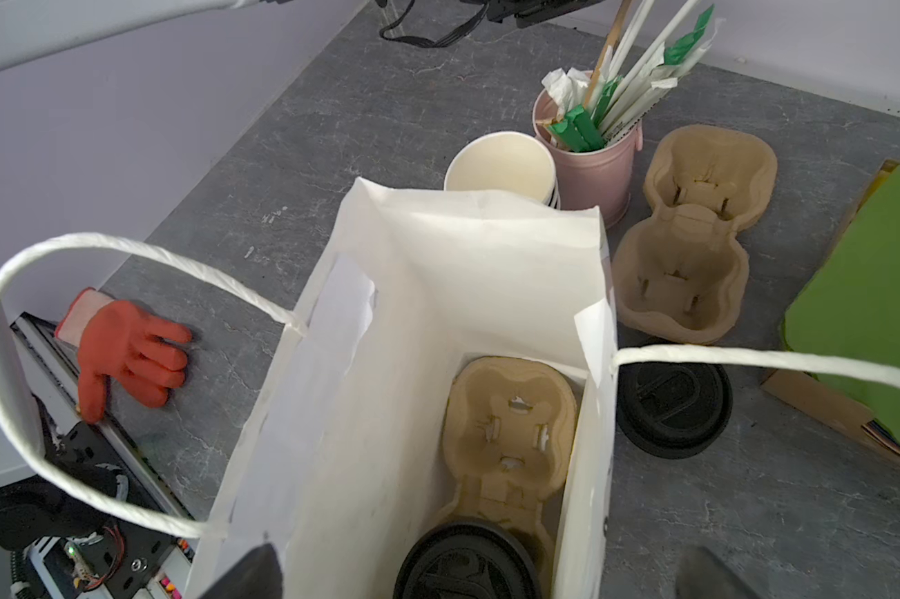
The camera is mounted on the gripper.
(1) Packing a shelf left to right in the order shown in the photo, does the brown pulp carrier at [509, 426] go in after or before the loose black lid?
A) after B) before
Solution: B)
(2) Suppose the loose black lid were carried across to the other side of the gripper. Would the gripper then be to the right of it, as the camera sees it?
A) no B) yes
Solution: B)
(3) Which edge should a side-to-side scan start from, left or right, if the bag stand stacked cream-lined cups is meant to come ahead of the spare pulp carrier at [695, 233]?
A) left B) right
Solution: A)
(4) Should the camera pan left to bring the pink cup to the centre of the shot?
A) yes B) no
Solution: B)
(5) Is it untrue that the bag stand stacked cream-lined cups is not left of the spare pulp carrier at [695, 233]?
A) no B) yes
Solution: B)
(6) In the camera view, is neither 'the gripper is right of the pink cup' nor 'the pink cup is left of the gripper' false?
A) yes B) no
Solution: B)
